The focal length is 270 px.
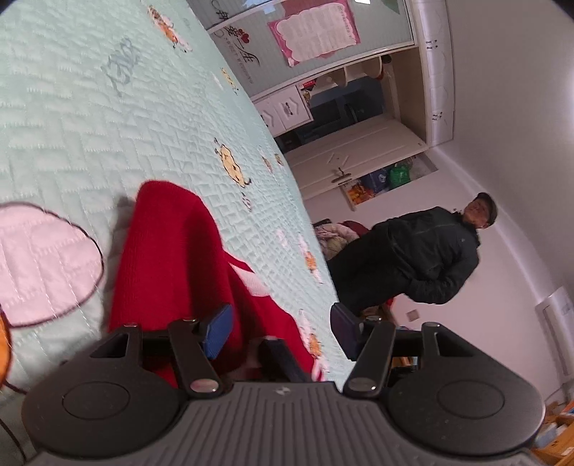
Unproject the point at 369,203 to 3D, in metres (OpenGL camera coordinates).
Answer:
(0.898, 0.412, -2.630)

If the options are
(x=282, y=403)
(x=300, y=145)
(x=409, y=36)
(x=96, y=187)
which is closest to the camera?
(x=282, y=403)

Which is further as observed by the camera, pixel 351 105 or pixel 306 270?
pixel 351 105

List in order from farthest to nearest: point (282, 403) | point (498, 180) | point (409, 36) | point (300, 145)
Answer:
point (300, 145), point (498, 180), point (409, 36), point (282, 403)

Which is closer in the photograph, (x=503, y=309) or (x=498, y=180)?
(x=503, y=309)

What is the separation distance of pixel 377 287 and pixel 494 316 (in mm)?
1386

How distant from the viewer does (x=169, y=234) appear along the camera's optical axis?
0.517ft

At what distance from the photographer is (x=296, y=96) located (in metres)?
1.967

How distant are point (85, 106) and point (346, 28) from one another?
2186 mm

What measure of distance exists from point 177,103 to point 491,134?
2779 millimetres

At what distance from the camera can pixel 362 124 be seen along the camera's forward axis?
3091 millimetres

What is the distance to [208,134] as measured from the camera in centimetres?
38.9

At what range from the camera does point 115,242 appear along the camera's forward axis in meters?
0.139

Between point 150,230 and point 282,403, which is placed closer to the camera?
point 282,403

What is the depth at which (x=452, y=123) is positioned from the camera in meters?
2.384

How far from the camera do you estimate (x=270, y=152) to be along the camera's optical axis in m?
1.012

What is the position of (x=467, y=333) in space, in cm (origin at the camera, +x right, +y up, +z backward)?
(147.9, -72.5, -165.8)

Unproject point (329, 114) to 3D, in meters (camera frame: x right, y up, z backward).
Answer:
(0.810, 2.195, -4.149)

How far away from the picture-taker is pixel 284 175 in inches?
43.15

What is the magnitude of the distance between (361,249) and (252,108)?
0.875m

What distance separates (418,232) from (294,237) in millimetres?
787

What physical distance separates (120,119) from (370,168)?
2698mm

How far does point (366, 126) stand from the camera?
3.029 metres
